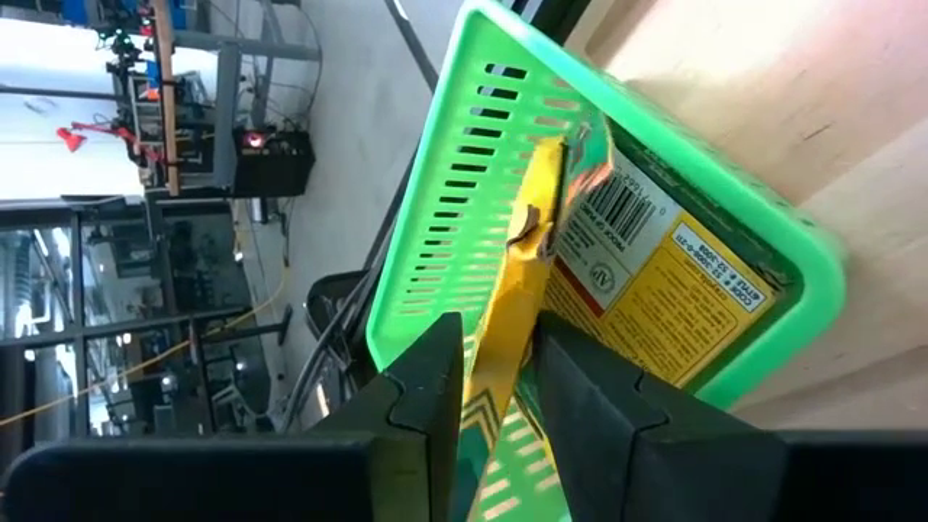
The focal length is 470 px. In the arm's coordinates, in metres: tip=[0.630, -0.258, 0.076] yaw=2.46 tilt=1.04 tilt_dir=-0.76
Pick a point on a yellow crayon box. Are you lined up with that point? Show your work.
Yellow crayon box: pixel (511, 313)
Spot straight below the gripper: (507, 337)
Gap right in the picture ≈ 0.001 m
Gap up in the picture ≈ 0.006 m
Picture right, in the arm's axes = (cos(yaw), sin(yaw)) = (cos(2.46), sin(2.46)) = (-0.777, 0.630)
Picture up, in the arm's axes = (-sin(yaw), cos(yaw)) = (-0.630, -0.777)
Move = gap right · picture right + gap up · picture up = 0.001 · (-0.777, 0.630) + 0.006 · (-0.630, -0.777) = (-0.005, -0.004) m
Goal = tip + move = (0.630, -0.258) + (-0.005, -0.004) = (0.625, -0.262) m
Distance to move = √((-0.005)² + (-0.004)²) = 0.006 m
Lined up (within 0.02 m)? 0.006 < 0.02, so yes
